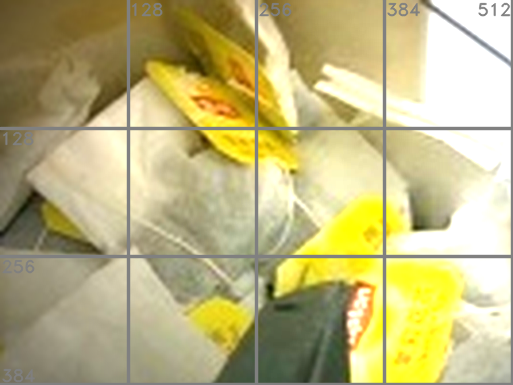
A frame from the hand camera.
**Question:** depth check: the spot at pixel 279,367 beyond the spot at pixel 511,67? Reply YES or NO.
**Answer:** NO.

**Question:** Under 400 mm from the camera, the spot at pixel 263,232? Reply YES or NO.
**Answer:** YES.

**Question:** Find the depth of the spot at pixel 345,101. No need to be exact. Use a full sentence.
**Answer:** The distance from the camera to the spot at pixel 345,101 is 171 mm.

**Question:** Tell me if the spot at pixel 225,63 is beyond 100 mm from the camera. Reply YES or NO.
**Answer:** YES.

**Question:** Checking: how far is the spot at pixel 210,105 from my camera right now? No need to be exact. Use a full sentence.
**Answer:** The photo places the spot at pixel 210,105 at a depth of 187 mm.

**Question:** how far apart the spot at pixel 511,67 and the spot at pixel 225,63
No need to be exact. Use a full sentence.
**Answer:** From the spot at pixel 511,67 to the spot at pixel 225,63 it is 286 mm.

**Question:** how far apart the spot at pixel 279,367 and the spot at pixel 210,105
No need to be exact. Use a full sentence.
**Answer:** The spot at pixel 279,367 and the spot at pixel 210,105 are 110 mm apart.

